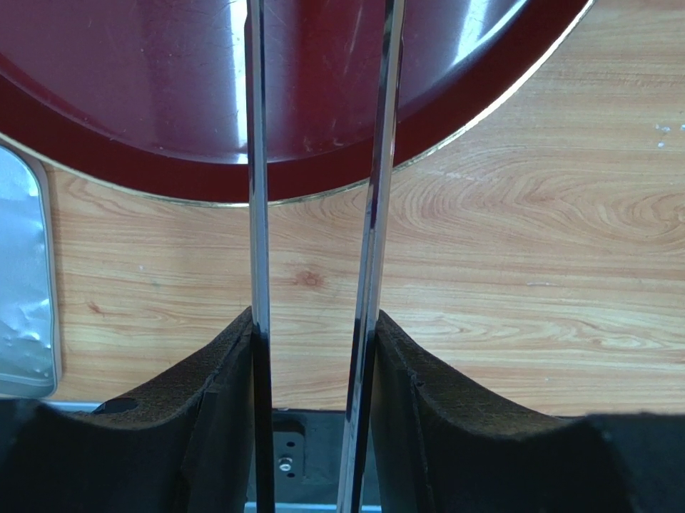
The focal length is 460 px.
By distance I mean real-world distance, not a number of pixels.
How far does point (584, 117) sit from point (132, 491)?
23.3cm

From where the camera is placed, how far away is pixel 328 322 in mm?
283

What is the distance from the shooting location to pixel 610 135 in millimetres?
223

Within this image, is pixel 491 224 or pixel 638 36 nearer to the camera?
pixel 638 36

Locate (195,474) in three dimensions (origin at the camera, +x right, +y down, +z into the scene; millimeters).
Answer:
(-21, 31, 63)

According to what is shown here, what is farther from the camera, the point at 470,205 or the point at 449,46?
the point at 470,205

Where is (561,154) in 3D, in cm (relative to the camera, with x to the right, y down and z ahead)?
(10.5, -4.9, 22.7)

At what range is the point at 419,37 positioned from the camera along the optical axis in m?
0.19

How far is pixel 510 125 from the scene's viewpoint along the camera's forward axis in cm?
21.9

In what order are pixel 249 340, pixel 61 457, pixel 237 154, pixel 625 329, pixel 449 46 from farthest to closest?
pixel 625 329, pixel 237 154, pixel 449 46, pixel 249 340, pixel 61 457

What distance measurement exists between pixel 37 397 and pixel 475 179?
31.9 centimetres

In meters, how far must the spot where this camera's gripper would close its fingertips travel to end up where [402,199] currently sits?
0.11

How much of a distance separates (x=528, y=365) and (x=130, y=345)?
25.9 cm

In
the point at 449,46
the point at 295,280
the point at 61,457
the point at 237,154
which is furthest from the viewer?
the point at 295,280

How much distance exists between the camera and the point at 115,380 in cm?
30.8

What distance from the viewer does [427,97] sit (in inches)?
7.98

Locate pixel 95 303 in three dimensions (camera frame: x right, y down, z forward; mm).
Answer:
(-149, 28, 270)

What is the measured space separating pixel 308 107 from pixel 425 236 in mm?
93

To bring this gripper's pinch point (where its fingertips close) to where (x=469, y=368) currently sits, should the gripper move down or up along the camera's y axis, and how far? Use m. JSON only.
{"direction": "down", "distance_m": 0.054}

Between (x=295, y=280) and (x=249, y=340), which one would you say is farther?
(x=295, y=280)

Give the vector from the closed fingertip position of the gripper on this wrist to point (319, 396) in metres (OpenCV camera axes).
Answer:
(-0.008, 0.078, 0.173)

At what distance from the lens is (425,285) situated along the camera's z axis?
0.27 m

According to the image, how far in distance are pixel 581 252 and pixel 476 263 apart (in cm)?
5.7

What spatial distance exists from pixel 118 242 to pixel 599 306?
280 mm

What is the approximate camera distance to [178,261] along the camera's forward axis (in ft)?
0.84

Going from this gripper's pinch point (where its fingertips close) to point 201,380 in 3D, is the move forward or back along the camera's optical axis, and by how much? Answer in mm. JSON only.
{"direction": "back", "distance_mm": 64}

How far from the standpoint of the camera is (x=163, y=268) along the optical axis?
25.7cm
